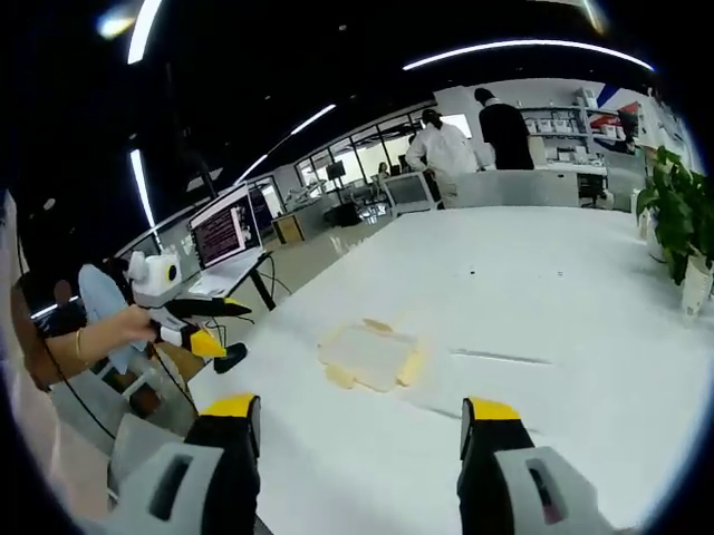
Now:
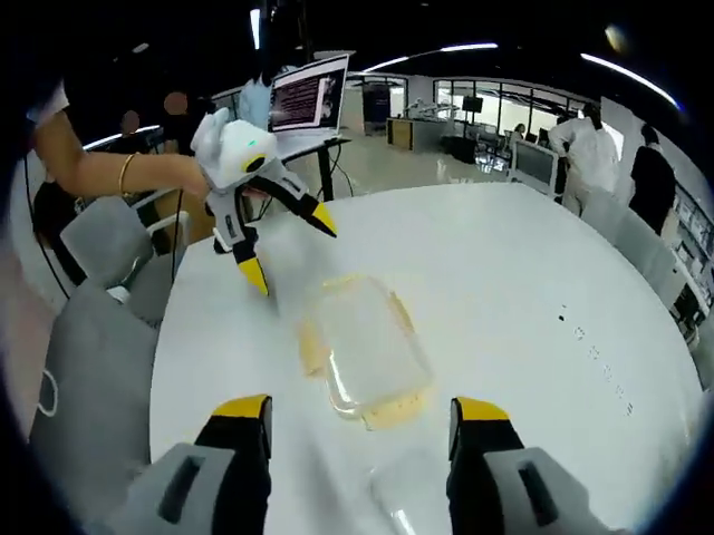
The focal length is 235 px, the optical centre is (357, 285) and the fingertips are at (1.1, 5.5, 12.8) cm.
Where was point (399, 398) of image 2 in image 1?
[408, 362]
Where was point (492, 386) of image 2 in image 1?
[468, 333]
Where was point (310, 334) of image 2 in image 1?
[338, 372]
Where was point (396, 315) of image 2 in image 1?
[375, 332]
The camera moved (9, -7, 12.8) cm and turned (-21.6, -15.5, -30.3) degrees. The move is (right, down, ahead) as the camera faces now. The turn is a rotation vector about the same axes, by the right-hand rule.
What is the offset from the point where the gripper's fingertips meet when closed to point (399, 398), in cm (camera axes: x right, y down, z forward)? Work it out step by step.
In image 1: (408, 362)
Lens distortion: small
Corrected for the turn = (408, 362) rotated by (21.6, 15.5, 30.3) degrees = (447, 308)
Shift in y = 308 − 398 = -90 px
Pixels from centre = 308 − 285 = 23 px
Depth = (focal length × move down − pixels from centre × move ahead) / shift = (235 × (-7) − 23 × 12.8) / (-90) = (-1645 − 294.4) / (-90) = -1939.4 / (-90) = 21.5 cm
Right of the camera ≈ 4.2 cm
Down from the camera ≈ 11.5 cm
Offset = (right, down, depth) − fingertips = (4.2, 11.5, 21.5) − (1.1, 5.5, 12.8) = (3.1, 6.0, 8.7) cm
Would closing now pinch that exact spot? no
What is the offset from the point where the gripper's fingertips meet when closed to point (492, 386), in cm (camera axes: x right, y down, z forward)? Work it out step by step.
In image 1: (468, 333)
Lens distortion: too large to triangulate
Depth by eye ≈ 20.4 cm
Right of the camera ≈ 14.3 cm
Down from the camera ≈ 10.7 cm
Offset = (right, down, depth) − fingertips = (14.3, 10.7, 20.4) − (1.1, 5.5, 12.8) = (13.2, 5.2, 7.6) cm
Would closing now pinch that exact spot? no
